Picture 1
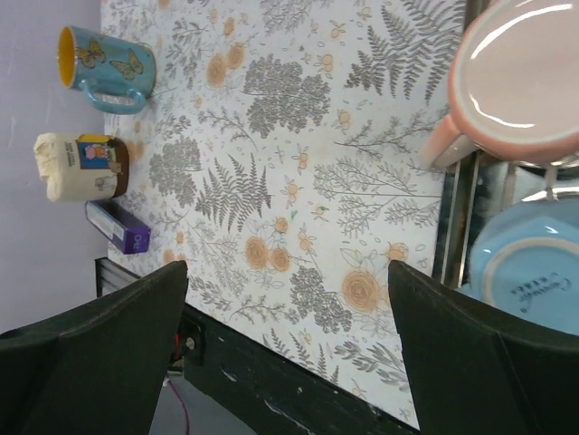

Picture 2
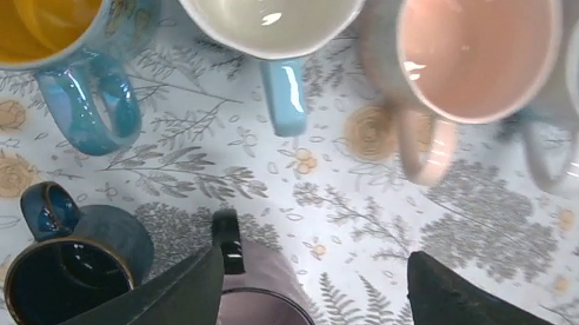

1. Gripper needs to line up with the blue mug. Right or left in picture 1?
Right.
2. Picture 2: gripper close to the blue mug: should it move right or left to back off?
Right.
